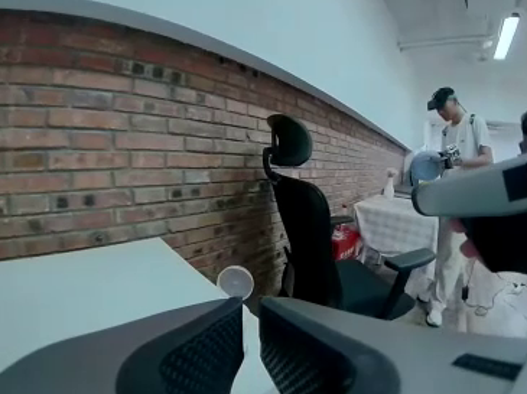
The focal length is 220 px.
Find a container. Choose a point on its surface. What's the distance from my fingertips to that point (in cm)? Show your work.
Where the fingertips would meet: at (267, 292), depth ~ 11.0 cm
Container: at (236, 283), depth ~ 33.1 cm
Ahead = object depth - fingertip depth = 33.1 - 11.0 = 22.1 cm
Right of the fingertips ~ -3.4 cm
Down from the fingertips ~ 9.3 cm
Distance = sqrt(ahead**2 + right**2 + down**2) = sqrt(22.1**2 + (-3.4)**2 + 9.3**2) = 24.2 cm
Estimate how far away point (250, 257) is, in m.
1.068
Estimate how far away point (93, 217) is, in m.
0.564
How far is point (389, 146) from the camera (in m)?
2.738
